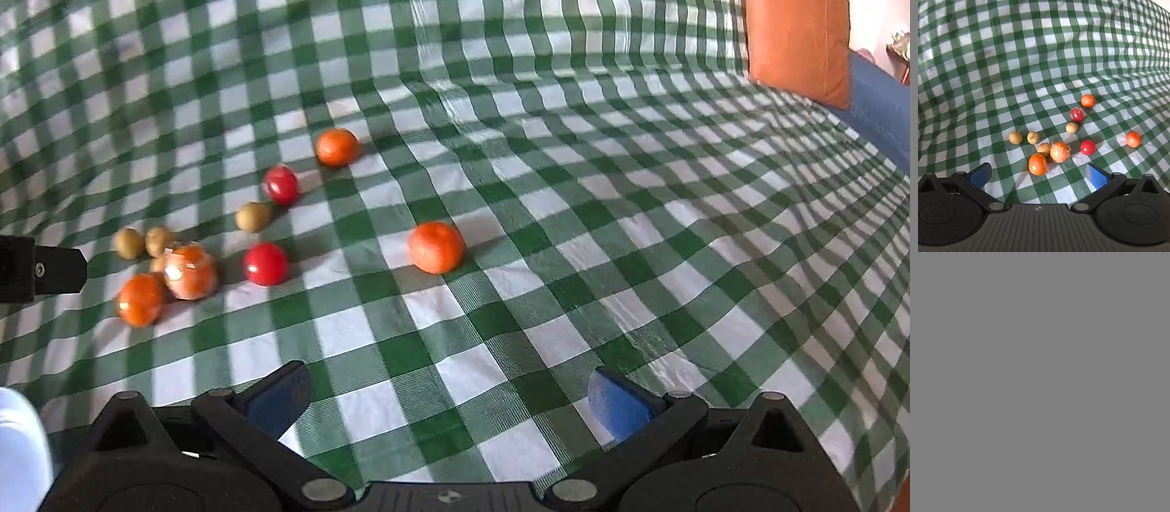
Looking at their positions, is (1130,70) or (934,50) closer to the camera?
(934,50)

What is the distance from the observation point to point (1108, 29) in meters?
0.395

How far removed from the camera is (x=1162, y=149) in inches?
10.27

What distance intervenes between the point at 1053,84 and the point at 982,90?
0.206 metres

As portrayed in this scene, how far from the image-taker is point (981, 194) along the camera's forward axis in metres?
0.067

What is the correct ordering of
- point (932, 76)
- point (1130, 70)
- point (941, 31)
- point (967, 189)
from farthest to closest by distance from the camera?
1. point (1130, 70)
2. point (932, 76)
3. point (941, 31)
4. point (967, 189)

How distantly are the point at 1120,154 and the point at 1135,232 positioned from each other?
10.21 inches

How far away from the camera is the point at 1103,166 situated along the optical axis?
0.249 meters

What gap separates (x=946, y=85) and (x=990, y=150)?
238 mm

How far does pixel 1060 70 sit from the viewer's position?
0.418m

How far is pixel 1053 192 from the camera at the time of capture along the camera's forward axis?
8.75 inches

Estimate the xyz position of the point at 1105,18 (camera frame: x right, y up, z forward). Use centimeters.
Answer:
(21.5, 37.4, 36.8)

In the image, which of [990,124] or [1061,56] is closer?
[990,124]

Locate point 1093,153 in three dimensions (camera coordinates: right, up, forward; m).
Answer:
(0.098, -0.054, 0.270)

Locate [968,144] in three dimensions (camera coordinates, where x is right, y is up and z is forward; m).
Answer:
(-0.168, -0.040, 0.292)

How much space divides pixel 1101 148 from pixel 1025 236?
267mm

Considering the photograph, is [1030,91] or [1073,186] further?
[1030,91]

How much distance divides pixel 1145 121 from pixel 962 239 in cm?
42.0

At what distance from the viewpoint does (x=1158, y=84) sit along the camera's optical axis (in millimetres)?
460

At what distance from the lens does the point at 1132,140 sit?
0.269 m

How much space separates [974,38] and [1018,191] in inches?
15.04

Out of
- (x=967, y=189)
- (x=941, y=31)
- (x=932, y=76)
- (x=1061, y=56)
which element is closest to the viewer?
(x=967, y=189)

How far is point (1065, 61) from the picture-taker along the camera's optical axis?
41.2cm
